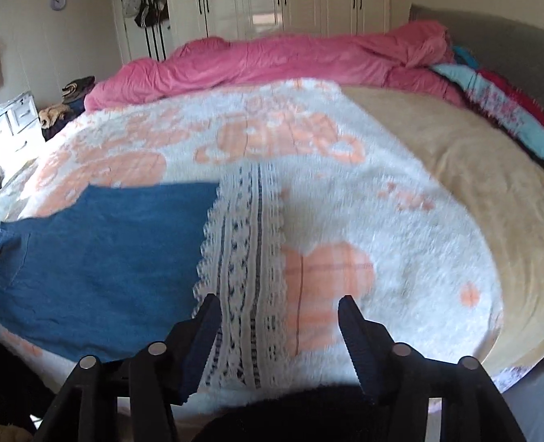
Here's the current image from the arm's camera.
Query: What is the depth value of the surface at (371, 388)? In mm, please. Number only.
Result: 60
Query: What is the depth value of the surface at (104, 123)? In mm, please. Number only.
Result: 626
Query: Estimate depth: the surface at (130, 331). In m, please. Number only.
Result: 0.157
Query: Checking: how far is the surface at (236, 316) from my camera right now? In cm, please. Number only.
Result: 15.4
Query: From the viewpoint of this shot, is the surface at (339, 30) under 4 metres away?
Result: yes
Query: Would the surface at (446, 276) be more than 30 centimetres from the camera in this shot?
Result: no
